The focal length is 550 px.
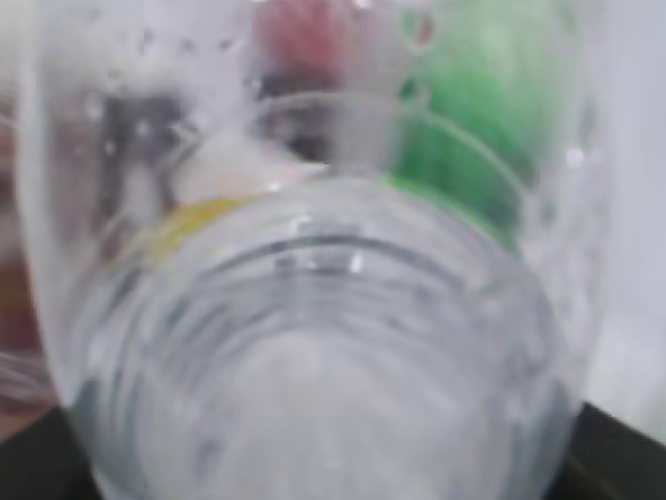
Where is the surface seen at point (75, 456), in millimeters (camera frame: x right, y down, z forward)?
(-32, 26, 70)

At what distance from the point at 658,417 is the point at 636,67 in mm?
186

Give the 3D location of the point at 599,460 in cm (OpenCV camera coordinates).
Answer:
(3.1, 2.5, 6.7)

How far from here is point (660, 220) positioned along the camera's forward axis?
327mm

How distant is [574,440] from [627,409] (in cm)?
26.1

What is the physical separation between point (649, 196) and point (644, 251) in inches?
1.40

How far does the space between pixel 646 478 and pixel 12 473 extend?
72mm

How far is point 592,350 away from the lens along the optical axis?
1.086ft

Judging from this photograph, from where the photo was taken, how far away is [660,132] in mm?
306

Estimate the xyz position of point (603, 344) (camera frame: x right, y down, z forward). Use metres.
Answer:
(0.164, 0.057, 0.340)

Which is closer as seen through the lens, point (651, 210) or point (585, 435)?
point (585, 435)

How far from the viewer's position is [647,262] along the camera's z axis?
34.0 centimetres

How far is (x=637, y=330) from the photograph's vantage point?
1.169 ft

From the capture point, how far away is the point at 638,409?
29.8cm

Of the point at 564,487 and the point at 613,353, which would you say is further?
the point at 613,353

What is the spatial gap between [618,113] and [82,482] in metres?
0.33

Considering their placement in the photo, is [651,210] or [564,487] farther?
[651,210]

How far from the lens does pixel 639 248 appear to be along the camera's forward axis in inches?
13.35

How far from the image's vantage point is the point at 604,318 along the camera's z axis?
1.179 ft

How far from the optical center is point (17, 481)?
0.208 feet
